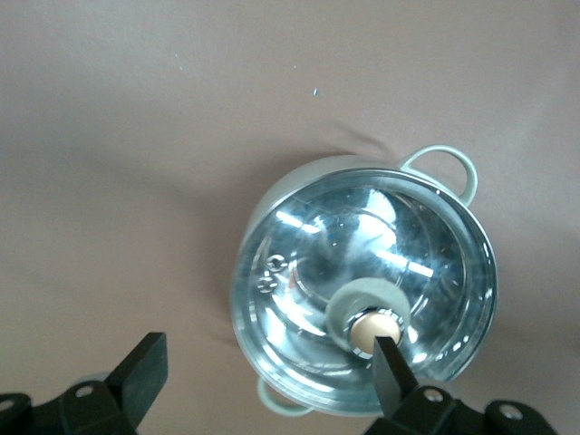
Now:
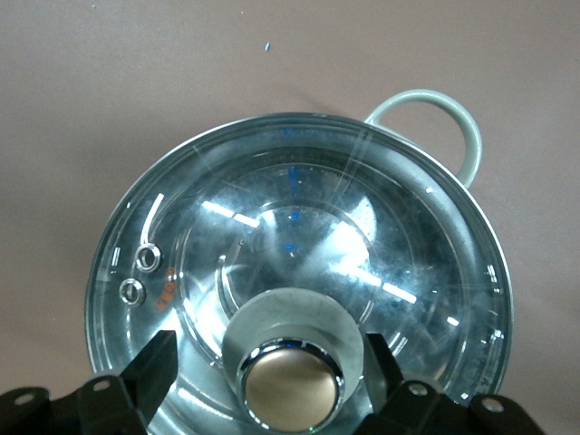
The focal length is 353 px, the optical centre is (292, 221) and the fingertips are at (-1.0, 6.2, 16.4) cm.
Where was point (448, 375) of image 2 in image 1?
[457, 322]
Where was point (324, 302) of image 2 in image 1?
[387, 284]
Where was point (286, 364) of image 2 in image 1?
[372, 321]
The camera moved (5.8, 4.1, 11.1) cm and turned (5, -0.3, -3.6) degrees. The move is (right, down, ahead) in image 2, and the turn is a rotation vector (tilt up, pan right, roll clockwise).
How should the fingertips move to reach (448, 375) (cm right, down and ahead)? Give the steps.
Same point in image 1: (457, 322)
Lens distortion: small
With the camera's turn undone = (457, 322) rotated by (-5, 0.3, 3.6) degrees = (457, 367)
Shift in x = 457 − 448 = 9 px, too small to triangulate
Depth ≈ 20.1 cm
Right of the camera ≈ 9.0 cm
Down from the camera ≈ 8.9 cm
Offset = (right, down, depth) − fingertips = (9.0, 8.9, 20.1) − (-1.0, 6.2, 16.4) = (10.0, 2.7, 3.7) cm
Would the fingertips close on that exact spot? no
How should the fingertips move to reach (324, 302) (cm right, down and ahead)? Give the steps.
Same point in image 1: (387, 284)
Lens distortion: small
With the camera's turn undone = (387, 284) rotated by (-5, 0.3, 3.6) degrees = (386, 323)
Shift in x = 386 − 324 = 62 px
Pixels from centre = 386 − 292 = 94 px
Depth = (focal length × move right − pixels from centre × move ahead) ÷ shift = (353 × 5.8 − 94 × 11.1) ÷ 62 = (2047.4 − 1043.4) ÷ 62 = 1004 ÷ 62 = 16.2 cm
Right of the camera = (x − centre x) × depth ÷ focal length = (324 − 292) × 16.2 ÷ 353 = 1.5 cm
Down from the camera = (y − centre y) × depth ÷ focal length = (302 − 221) × 16.2 ÷ 353 = 3.7 cm
Offset = (right, down, depth) − fingertips = (1.5, 3.7, 16.2) − (-1.0, 6.2, 16.4) = (2.5, -2.5, -0.2) cm
Would the fingertips close on that exact spot? no
